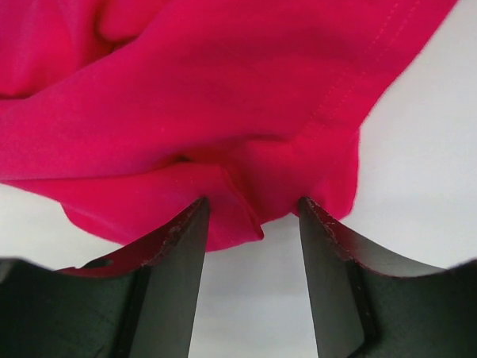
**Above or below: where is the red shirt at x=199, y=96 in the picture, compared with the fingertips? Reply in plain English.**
The red shirt at x=199, y=96 appears above the fingertips in the picture.

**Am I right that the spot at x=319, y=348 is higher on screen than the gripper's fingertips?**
No.

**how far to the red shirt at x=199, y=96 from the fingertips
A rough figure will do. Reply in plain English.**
Around 60 mm to the red shirt at x=199, y=96.

